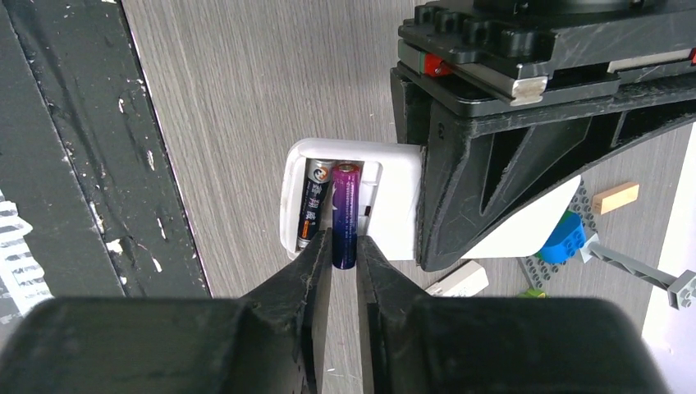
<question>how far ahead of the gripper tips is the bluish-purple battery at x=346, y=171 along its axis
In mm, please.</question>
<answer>8 mm</answer>
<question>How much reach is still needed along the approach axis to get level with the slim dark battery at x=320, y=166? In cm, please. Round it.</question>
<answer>1 cm</answer>
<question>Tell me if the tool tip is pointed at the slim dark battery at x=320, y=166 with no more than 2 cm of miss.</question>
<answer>no</answer>
